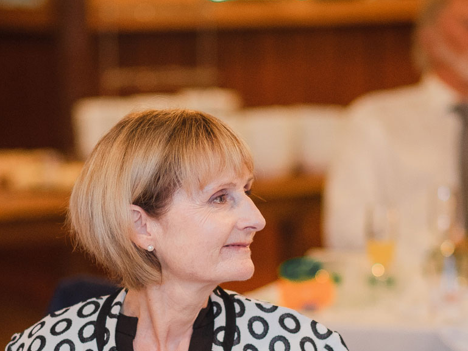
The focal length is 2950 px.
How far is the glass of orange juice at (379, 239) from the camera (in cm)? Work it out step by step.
Endpoints: (381, 204), (381, 282)
True span ≈ 14.0 cm
Span in pixels = 282 - 204 = 78 px
Depth = focal length · true span / span in pixels = 2950 · 14.0 / 78 = 529.5 cm
